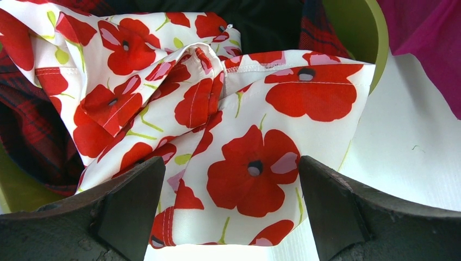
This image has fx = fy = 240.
Does the straight-line distance between the gripper's fingertips and the poppy garment at (157, 92) exceed 200 mm?
Answer: No.
Keeping the camera still, which direction would the plaid garment at (319, 40) have to move to be centred left-to-right in the image? Answer left or right.
Answer: Left.
Down or up: in the picture, where is the plaid garment at (319, 40) compared with the poppy garment at (157, 92)?
Answer: Up.
